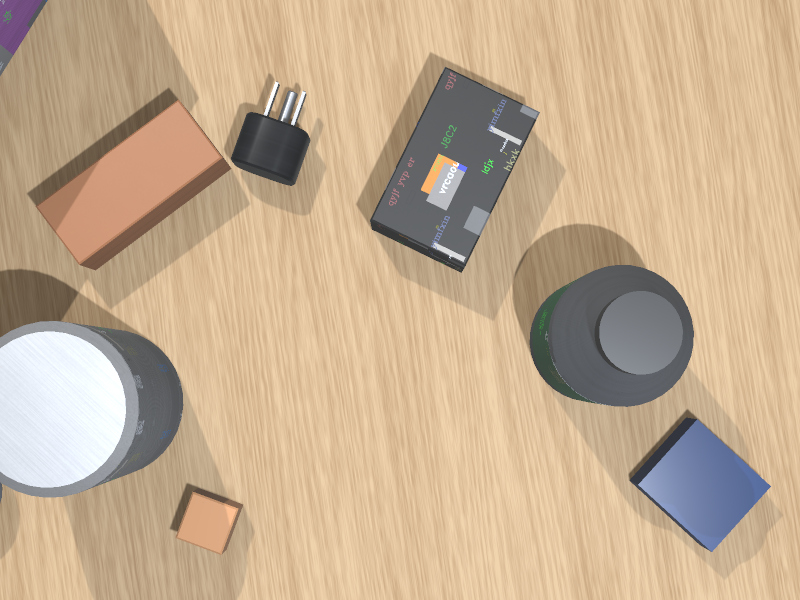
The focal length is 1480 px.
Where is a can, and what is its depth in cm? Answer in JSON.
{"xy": [82, 406], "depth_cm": 55.1}
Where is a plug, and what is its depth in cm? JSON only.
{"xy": [273, 142], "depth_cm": 64.6}
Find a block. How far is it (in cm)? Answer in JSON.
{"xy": [209, 521], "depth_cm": 64.9}
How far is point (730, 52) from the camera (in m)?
0.68
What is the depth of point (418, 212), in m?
0.63
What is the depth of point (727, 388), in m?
0.67
